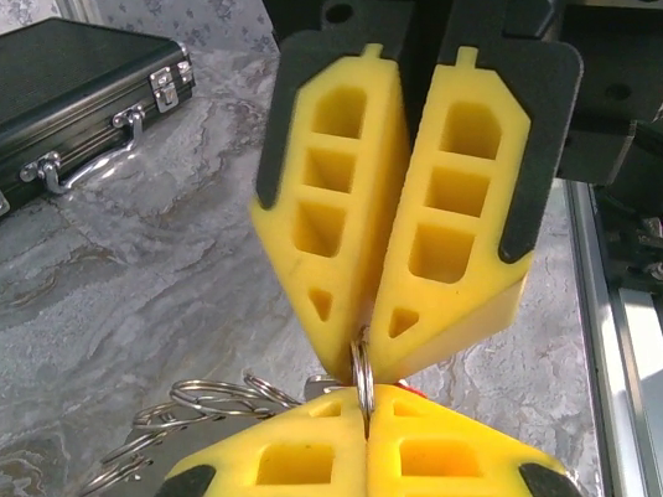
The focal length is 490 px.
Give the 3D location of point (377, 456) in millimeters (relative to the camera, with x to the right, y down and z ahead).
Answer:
(6, 28, 67)

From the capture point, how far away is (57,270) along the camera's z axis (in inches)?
14.23

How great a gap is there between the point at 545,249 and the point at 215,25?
611 millimetres

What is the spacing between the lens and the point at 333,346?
0.094 metres

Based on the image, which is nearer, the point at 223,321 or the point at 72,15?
the point at 223,321

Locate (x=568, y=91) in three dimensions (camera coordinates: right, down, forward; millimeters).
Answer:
(42, -28, 82)

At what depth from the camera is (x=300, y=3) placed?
11.5cm

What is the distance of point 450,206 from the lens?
0.096 m

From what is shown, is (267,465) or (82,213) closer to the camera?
(267,465)

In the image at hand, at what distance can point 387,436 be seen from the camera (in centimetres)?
7.2

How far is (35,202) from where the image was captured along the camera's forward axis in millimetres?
420

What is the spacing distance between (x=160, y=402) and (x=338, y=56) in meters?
0.244

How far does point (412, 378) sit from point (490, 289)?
8.52 inches

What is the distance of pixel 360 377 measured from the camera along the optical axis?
0.288 feet

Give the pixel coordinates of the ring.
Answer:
(362,378)

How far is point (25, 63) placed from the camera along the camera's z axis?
1.534 ft

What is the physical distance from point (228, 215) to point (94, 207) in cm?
11.4
